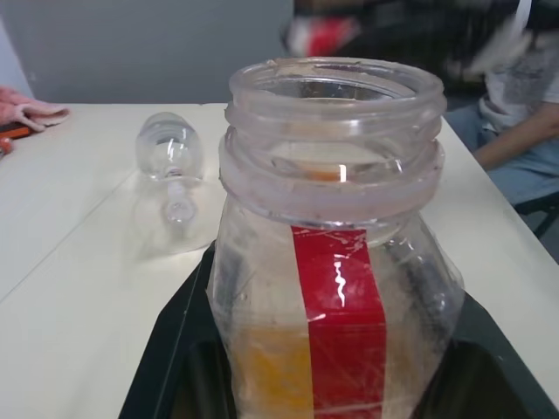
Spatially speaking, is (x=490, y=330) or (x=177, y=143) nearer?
(x=490, y=330)

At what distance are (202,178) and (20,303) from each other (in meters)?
0.20

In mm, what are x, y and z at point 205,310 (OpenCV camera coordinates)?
(-14, 19, 65)

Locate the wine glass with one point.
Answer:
(171,171)

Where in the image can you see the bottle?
(336, 252)

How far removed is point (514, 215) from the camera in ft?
1.05

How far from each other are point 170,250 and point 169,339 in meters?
0.24

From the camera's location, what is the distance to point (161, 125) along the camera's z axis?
349 mm

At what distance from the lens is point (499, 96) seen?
3.420 ft

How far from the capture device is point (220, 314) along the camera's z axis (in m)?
0.06

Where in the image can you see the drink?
(271, 371)

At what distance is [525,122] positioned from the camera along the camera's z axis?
2.935 ft

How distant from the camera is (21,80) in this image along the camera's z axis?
2.336 feet

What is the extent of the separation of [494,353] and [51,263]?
320 mm

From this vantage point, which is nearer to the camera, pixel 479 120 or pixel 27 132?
pixel 27 132

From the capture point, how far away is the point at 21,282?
0.872 ft

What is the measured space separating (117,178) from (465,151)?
42.4 cm

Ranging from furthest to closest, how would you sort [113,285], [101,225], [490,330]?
1. [101,225]
2. [113,285]
3. [490,330]

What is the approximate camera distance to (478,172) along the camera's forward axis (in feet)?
1.25

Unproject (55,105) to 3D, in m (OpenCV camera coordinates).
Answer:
(-0.391, -0.181, 0.586)
